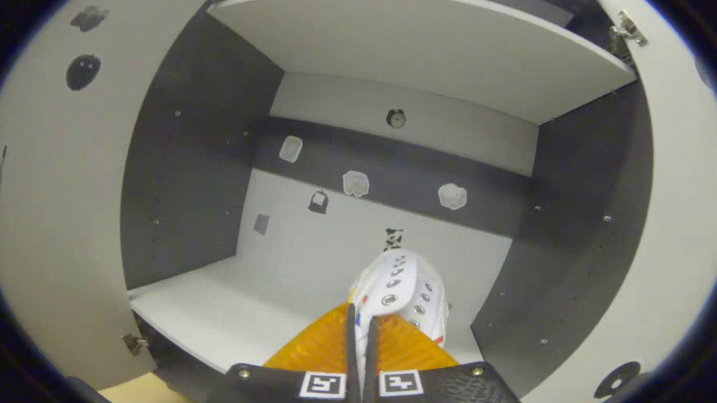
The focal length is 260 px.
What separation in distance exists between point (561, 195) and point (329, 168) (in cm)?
36.9

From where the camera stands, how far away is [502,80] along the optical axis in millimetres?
268

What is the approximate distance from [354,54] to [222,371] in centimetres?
49.3

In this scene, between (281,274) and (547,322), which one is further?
(281,274)

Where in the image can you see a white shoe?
(401,290)

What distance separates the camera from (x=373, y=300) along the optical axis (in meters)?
0.14

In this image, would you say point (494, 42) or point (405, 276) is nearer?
point (405, 276)

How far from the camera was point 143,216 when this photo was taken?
0.23 meters

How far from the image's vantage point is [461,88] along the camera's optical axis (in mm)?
340

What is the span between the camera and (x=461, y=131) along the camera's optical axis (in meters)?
0.38

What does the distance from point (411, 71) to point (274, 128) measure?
0.28m

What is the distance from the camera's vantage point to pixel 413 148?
404mm

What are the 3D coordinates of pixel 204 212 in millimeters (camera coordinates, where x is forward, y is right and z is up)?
(362, -253, -22)

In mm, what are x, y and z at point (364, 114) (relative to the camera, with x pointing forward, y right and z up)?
(417, 11, 171)

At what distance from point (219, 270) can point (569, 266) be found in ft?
1.76

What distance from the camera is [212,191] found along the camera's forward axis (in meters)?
0.37

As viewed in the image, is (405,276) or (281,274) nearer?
(405,276)

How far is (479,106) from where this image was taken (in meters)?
0.37
